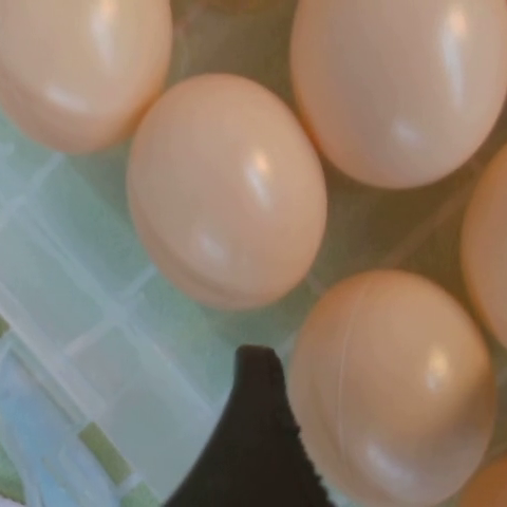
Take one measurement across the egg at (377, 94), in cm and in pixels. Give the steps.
True span ≈ 4.1 cm
Edges: (296, 94), (506, 94)
Apparent span = 506 − 296 = 210 px
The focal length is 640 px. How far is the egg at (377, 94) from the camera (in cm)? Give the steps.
Distance = focal length × true span ÷ apparent span = 640 × 4.1 ÷ 210 = 12.5 cm
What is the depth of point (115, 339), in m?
0.195
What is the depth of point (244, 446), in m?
0.078
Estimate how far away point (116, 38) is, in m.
0.137
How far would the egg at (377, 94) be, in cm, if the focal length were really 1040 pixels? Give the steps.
Distance = focal length × true span ÷ apparent span = 1040 × 4.1 ÷ 210 = 20.3 cm
